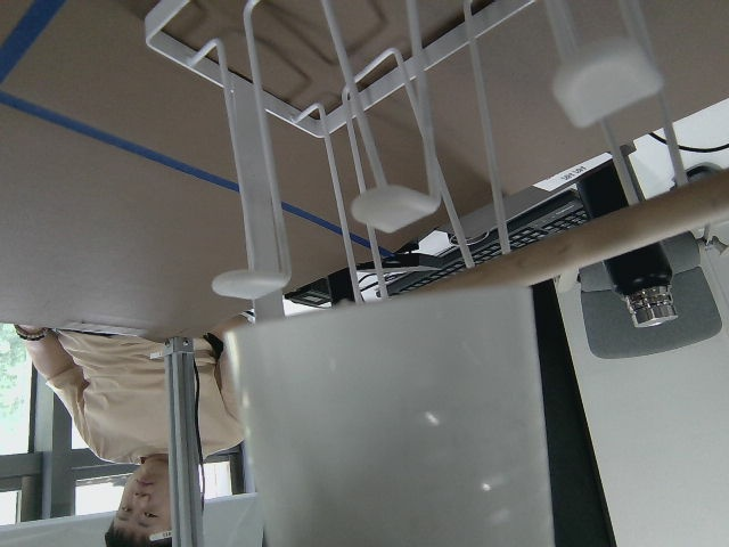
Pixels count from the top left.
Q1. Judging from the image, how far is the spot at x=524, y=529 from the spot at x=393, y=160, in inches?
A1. Roughly 14.2 in in a straight line.

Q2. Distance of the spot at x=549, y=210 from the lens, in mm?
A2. Somewhere near 800 mm.

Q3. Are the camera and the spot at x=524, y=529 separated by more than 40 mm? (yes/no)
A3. yes

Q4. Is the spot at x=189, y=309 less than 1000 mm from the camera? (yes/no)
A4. yes

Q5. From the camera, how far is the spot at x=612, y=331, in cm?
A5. Depth: 186.6 cm.

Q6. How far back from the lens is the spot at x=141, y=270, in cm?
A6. Around 54.4 cm.

